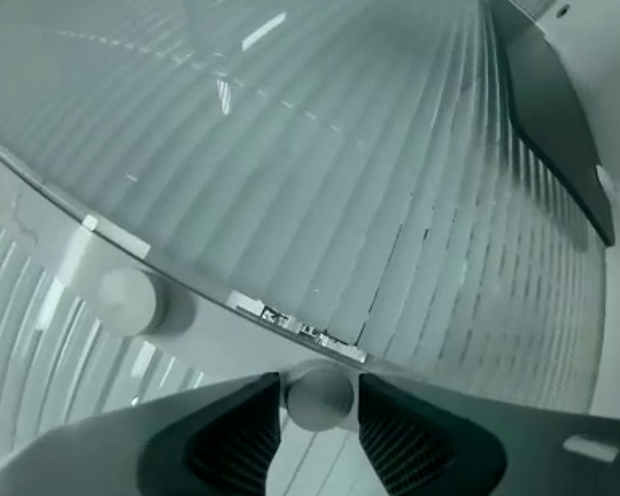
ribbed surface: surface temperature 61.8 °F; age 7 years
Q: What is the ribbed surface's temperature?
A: The ribbed surface's temperature is 61.8 °F.
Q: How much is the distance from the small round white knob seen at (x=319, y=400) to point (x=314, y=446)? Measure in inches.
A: Approx. 2.8 in.
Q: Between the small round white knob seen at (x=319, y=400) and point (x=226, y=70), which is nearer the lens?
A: The small round white knob seen at (x=319, y=400).
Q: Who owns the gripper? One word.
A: Unknown
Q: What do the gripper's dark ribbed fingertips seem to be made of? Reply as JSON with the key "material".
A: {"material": "rubber"}
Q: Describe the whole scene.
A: This is a close, tilted view with a greenish-grey tint, showing a large, curved, ribbed surface that looks translucent or shiny. A pale band with round knobs runs along its lower edge, with more ribbed surface beyond it. At the bottom, two dark gripper fingertips sit on either side of one of the knobs.
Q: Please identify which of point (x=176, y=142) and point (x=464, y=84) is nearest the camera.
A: Point (x=176, y=142).
